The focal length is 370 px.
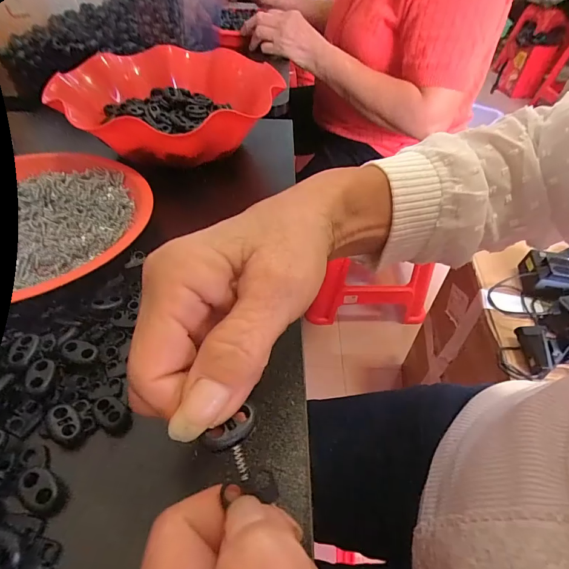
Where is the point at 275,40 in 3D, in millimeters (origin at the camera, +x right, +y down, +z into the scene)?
(-16, -458, 686)

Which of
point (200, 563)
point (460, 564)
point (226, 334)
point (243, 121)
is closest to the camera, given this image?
point (200, 563)

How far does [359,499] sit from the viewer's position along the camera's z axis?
15.39 inches

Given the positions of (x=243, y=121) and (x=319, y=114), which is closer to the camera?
(x=243, y=121)

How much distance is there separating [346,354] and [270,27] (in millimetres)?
849

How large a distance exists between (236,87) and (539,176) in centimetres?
36.3

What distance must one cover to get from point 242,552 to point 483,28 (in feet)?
2.55

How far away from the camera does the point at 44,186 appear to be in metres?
0.32

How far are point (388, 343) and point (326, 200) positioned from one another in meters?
1.03

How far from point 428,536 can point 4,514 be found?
270mm

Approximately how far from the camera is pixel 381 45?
0.68m

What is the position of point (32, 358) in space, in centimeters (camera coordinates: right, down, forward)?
(-14.1, 4.1, 20.5)

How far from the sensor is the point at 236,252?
13.9 centimetres

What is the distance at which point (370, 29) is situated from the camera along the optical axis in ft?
2.17

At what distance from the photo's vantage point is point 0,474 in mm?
166

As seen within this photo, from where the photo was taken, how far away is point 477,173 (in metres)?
0.23

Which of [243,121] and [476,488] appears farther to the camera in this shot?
[243,121]

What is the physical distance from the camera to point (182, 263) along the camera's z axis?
0.13 m

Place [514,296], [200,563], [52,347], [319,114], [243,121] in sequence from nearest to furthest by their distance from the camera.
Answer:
[200,563], [52,347], [243,121], [514,296], [319,114]

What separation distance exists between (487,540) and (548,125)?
0.27 m

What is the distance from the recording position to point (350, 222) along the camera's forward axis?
193 millimetres

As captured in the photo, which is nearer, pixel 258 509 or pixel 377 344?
pixel 258 509

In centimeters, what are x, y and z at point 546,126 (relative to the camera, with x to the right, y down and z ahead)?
(17.5, -10.5, 24.3)
